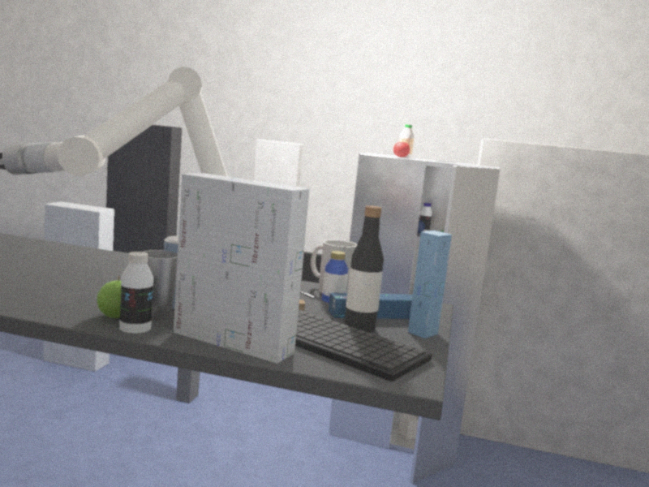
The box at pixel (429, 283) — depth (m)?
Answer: 1.070 meters.
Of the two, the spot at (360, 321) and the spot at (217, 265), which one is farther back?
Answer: The spot at (360, 321).
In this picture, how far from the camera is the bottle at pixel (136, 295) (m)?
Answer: 0.957 meters.
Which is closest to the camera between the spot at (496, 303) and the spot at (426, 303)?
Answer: The spot at (426, 303).
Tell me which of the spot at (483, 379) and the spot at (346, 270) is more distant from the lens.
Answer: The spot at (483, 379).
